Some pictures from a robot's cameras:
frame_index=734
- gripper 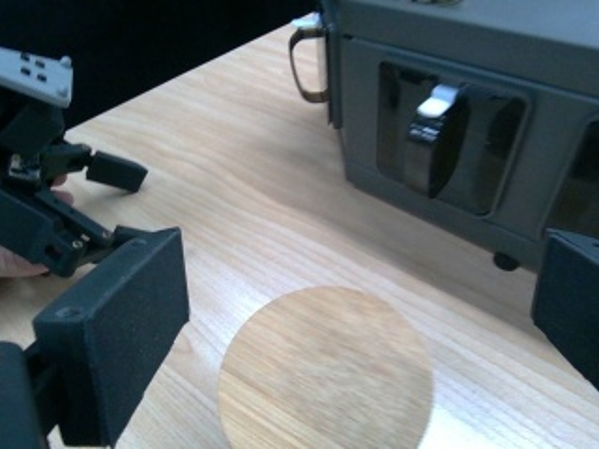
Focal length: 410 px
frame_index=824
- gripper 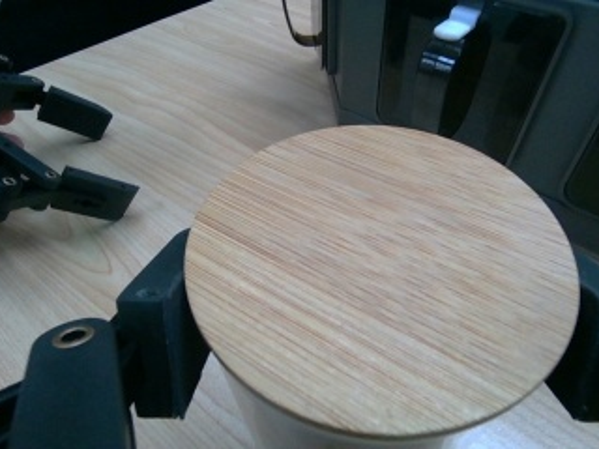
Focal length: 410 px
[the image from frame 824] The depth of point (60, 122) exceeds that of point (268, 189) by 0.170 m.
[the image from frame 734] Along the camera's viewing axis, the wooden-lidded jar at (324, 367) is 0.113 m out.
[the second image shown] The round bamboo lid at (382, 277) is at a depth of 0.067 m.
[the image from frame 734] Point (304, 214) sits 0.272 m from the camera.
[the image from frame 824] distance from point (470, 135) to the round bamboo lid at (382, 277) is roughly 0.144 m
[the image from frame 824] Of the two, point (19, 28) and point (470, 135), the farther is point (19, 28).
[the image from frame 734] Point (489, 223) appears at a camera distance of 0.213 m.
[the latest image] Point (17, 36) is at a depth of 0.906 m.
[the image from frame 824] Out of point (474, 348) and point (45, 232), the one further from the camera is point (45, 232).
